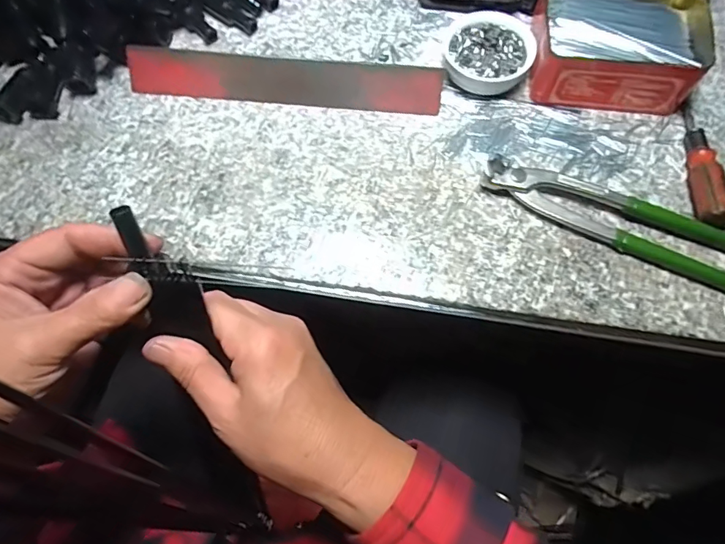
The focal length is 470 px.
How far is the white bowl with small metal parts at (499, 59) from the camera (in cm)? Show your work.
Edges: (442, 52), (537, 52)
Physical span ≈ 7.9 cm
Apparent span = 537 − 442 = 95 px
Distance = focal length × physical span ÷ apparent span = 470 × 7.9 ÷ 95 = 39.1 cm
